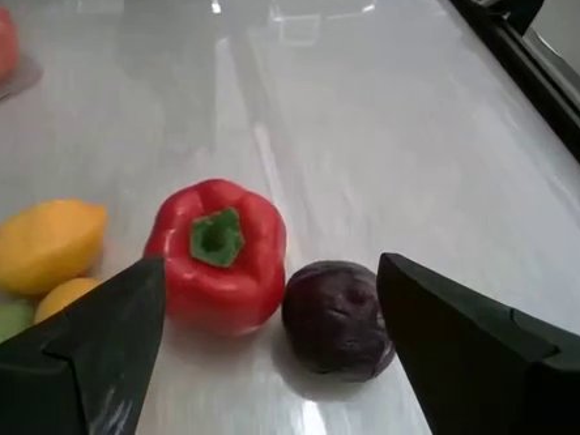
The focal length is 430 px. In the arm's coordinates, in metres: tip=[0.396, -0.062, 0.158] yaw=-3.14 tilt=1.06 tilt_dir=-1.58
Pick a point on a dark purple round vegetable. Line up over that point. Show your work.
Dark purple round vegetable: pixel (336, 318)
Where the gripper would land: (248, 422)
Gap right in the image ≈ 0.041 m
Gap up in the image ≈ 0.036 m
Image right, in the arm's axes = (cos(yaw), sin(yaw)) = (cos(-3.14), sin(-3.14)) = (-1.000, -0.002)
Image up, in the arm's axes = (-sin(yaw), cos(yaw)) = (0.002, -1.000)
Move = gap right × image right + gap up × image up = 0.041 × (-1.000, -0.002) + 0.036 × (0.002, -1.000) = (-0.041, -0.036) m
New position = tip + move = (0.396, -0.062) + (-0.041, -0.036) = (0.355, -0.098) m
Distance to move = √((-0.041)² + (-0.036)²) = 0.055 m
Lined up before the move (within 0.02 m)? 0.055 ≥ 0.02, so no
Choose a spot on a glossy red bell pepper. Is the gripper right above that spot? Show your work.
Glossy red bell pepper: pixel (217, 252)
Where the gripper would land: (248, 422)
Gap right in the image ≈ -0.017 m
Gap up in the image ≈ 0.058 m
Image right, in the arm's axes = (cos(yaw), sin(yaw)) = (cos(-3.14), sin(-3.14)) = (-1.000, -0.002)
Image up, in the arm's axes = (-sin(yaw), cos(yaw)) = (0.002, -1.000)
Move = gap right × image right + gap up × image up = -0.017 × (-1.000, -0.002) + 0.058 × (0.002, -1.000) = (0.017, -0.058) m
New position = tip + move = (0.396, -0.062) + (0.017, -0.058) = (0.413, -0.120) m
Distance to move = √(0.017² + (-0.058)²) = 0.060 m
Lined up (within 0.02 m)? 0.060 ≥ 0.02, so no
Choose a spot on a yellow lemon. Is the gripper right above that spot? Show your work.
Yellow lemon: pixel (45, 244)
Where the gripper would land: (248, 422)
Gap right in the image ≈ -0.113 m
Gap up in the image ≈ 0.077 m
Image right, in the arm's axes = (cos(yaw), sin(yaw)) = (cos(-3.14), sin(-3.14)) = (-1.000, -0.002)
Image up, in the arm's axes = (-sin(yaw), cos(yaw)) = (0.002, -1.000)
Move = gap right × image right + gap up × image up = -0.113 × (-1.000, -0.002) + 0.077 × (0.002, -1.000) = (0.113, -0.077) m
New position = tip + move = (0.396, -0.062) + (0.113, -0.077) = (0.509, -0.139) m
Distance to move = √(0.113² + (-0.077)²) = 0.137 m
Lined up (within 0.02 m)? 0.137 ≥ 0.02, so no
